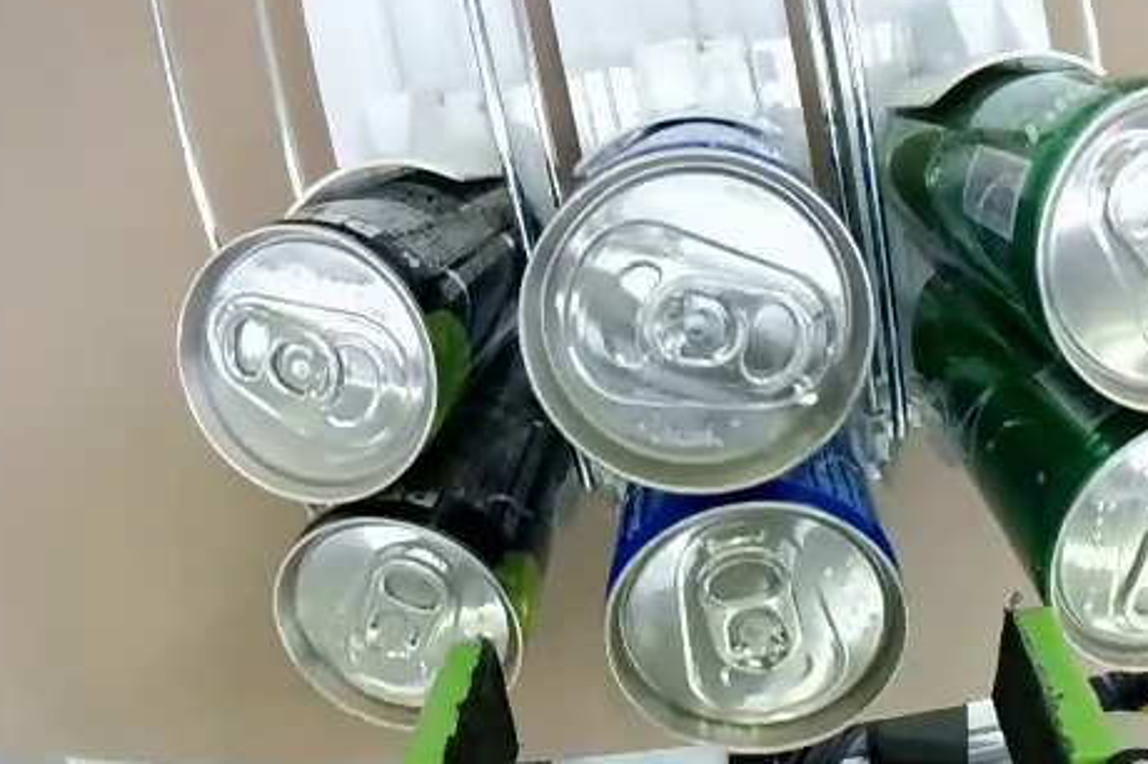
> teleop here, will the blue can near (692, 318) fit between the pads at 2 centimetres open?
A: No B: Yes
A
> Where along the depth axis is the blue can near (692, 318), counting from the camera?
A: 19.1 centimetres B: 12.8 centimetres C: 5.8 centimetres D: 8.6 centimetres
B
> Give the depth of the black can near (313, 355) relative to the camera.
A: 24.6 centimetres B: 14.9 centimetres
B
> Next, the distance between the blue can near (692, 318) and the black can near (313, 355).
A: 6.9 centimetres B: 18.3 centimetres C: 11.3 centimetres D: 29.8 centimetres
A
